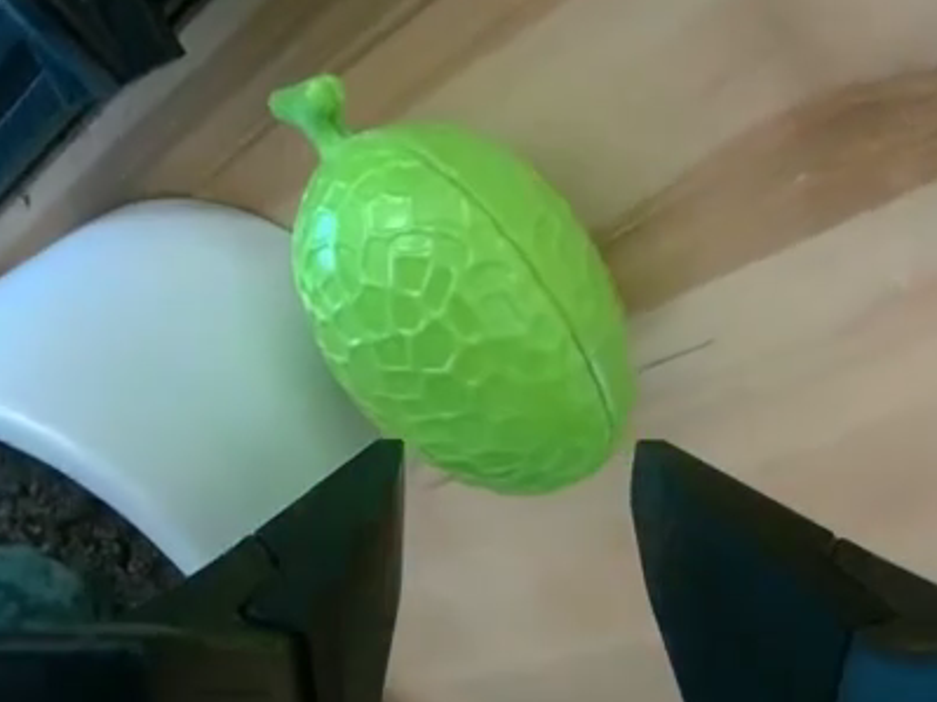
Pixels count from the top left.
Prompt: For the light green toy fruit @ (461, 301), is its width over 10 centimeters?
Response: no

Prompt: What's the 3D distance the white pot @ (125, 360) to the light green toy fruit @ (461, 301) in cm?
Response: about 5.5 centimeters

